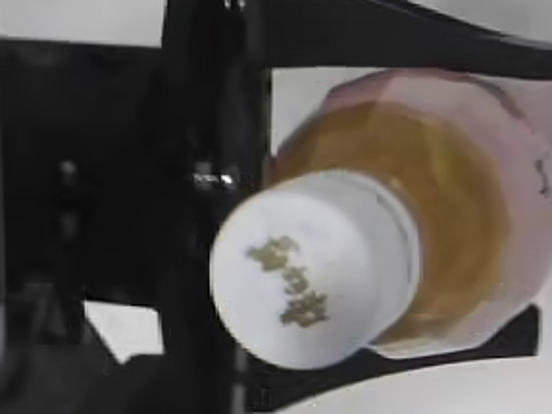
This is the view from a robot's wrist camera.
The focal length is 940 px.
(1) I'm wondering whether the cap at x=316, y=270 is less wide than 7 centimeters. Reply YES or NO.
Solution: YES
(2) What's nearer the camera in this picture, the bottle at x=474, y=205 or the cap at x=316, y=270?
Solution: cap
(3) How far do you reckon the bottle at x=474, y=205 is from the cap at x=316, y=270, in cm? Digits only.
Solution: 4.1
